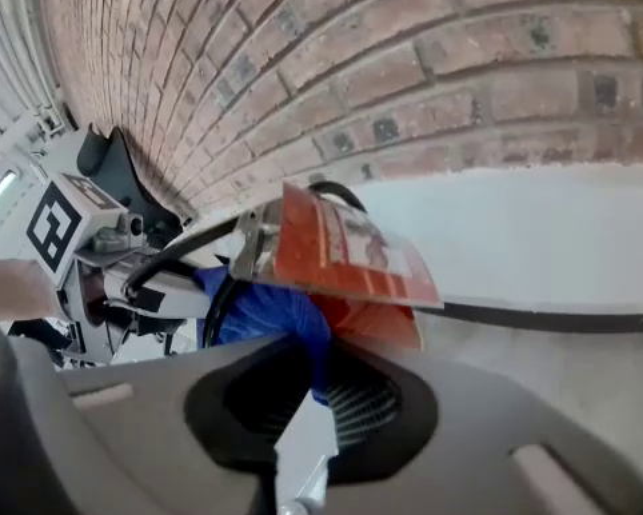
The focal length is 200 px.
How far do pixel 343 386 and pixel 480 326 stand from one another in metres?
0.466

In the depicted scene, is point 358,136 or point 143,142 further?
point 143,142

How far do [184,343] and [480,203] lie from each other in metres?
1.231

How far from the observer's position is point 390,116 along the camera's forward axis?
215 mm

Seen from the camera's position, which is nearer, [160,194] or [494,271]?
[494,271]

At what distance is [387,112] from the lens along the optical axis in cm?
21.3

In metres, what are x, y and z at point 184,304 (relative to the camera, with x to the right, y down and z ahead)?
(-0.108, 0.040, 0.142)

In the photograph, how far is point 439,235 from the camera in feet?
1.005

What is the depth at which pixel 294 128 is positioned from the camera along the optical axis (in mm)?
299

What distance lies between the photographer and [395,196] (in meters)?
0.309

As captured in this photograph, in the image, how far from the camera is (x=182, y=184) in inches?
30.55

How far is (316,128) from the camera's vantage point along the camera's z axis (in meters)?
0.281

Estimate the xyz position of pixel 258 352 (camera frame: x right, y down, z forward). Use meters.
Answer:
(-0.027, 0.041, 0.081)

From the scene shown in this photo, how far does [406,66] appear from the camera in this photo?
0.155 m

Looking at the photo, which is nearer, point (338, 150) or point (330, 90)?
point (330, 90)

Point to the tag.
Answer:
(343, 246)

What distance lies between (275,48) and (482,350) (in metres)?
0.666

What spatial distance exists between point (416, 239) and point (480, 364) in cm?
31.3
